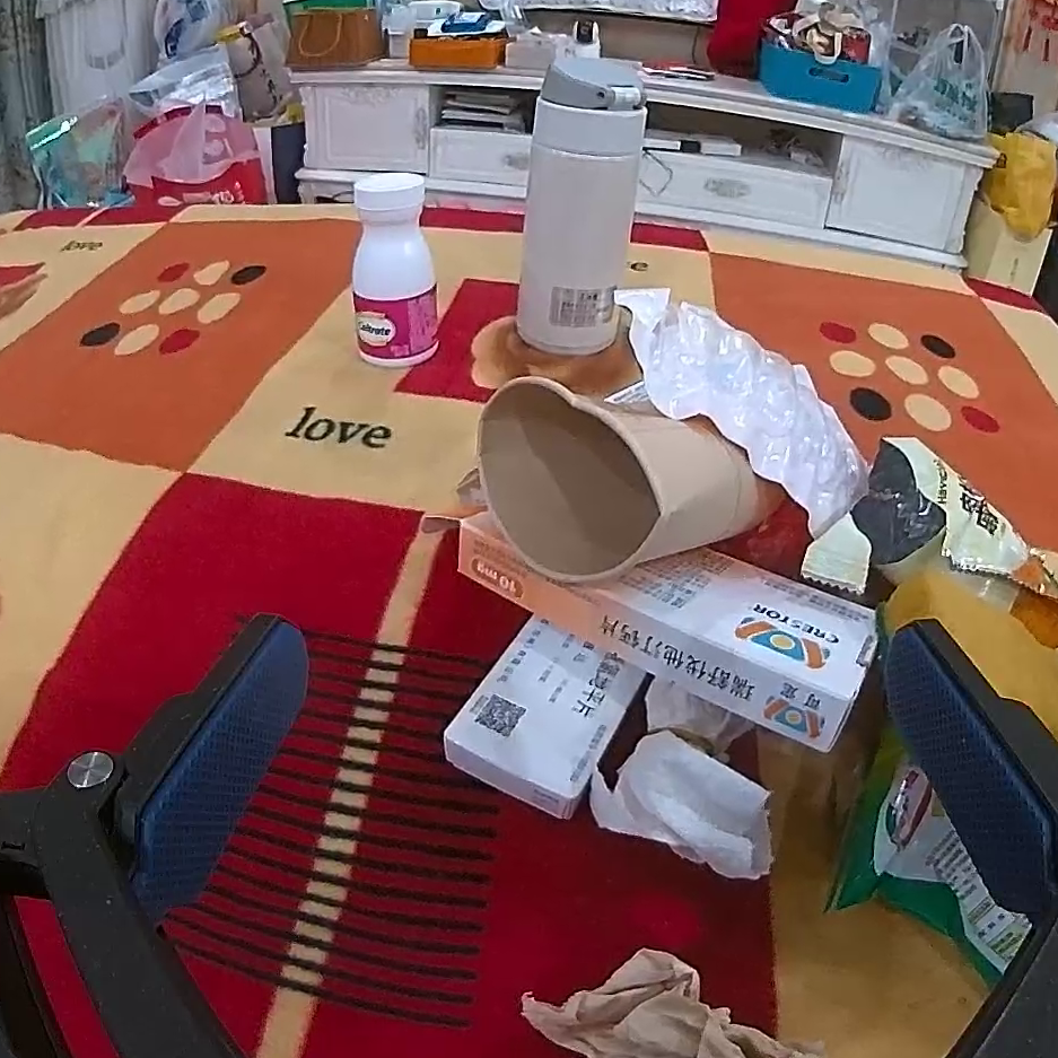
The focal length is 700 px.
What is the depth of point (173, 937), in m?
0.139
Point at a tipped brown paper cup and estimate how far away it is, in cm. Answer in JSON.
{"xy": [606, 490], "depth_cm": 22.7}
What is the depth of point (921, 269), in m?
0.607
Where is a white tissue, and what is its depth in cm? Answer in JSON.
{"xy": [687, 799], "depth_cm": 17.2}
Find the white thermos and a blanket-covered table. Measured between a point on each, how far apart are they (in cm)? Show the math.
White thermos: at (569, 207), depth ~ 37.2 cm
Blanket-covered table: at (43, 490), depth ~ 27.7 cm
Gap across the image ~ 31.4 cm
Depth gap = 37.2 - 27.7 = 9.5 cm
Distance = sqrt(gap across the image**2 + depth gap**2) = sqrt(31.4**2 + 9.5**2) = 32.8 cm
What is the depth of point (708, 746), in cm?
19.6
